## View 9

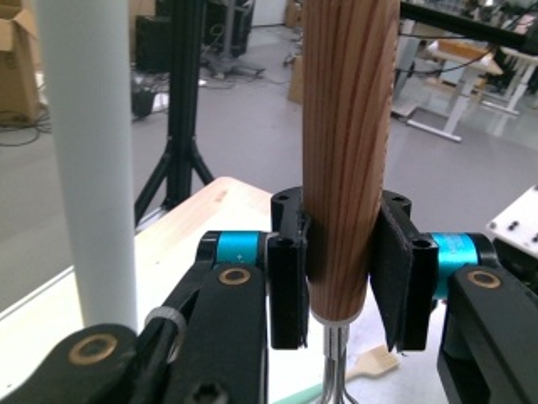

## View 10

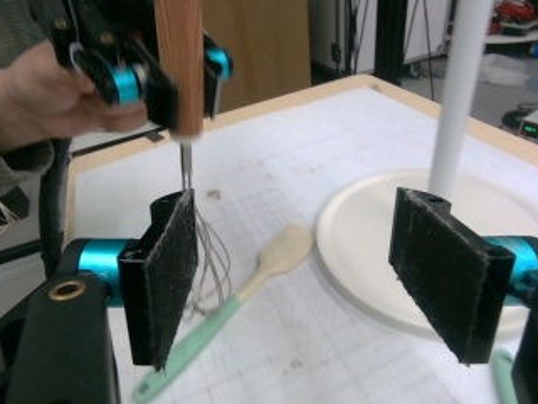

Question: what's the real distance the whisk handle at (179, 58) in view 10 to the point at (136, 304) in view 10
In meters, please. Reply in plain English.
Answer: I'd say 0.11 metres.

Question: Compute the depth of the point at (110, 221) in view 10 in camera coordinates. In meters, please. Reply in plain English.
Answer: 0.43 metres.

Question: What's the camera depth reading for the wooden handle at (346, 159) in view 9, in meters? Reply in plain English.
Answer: It's roughly 0.08 metres from the lens.

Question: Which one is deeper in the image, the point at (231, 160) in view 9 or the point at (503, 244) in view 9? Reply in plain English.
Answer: The point at (231, 160) in view 9 is more distant.

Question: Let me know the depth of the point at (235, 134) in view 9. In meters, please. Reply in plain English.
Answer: Looks like 2.41 metres.

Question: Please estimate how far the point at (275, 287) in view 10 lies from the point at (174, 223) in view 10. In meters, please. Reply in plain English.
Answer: About 0.25 metres.

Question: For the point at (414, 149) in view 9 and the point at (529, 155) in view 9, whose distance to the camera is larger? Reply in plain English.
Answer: My answer is the point at (529, 155) in view 9.

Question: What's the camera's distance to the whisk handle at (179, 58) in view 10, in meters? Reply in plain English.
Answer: About 0.14 metres.

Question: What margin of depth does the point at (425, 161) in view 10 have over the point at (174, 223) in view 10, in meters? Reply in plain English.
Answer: My estimate is 0.36 metres.

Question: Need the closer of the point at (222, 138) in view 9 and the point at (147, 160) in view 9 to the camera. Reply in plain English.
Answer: That's the point at (147, 160) in view 9.

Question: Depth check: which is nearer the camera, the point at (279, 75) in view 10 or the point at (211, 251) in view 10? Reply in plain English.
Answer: Should be the point at (211, 251) in view 10.

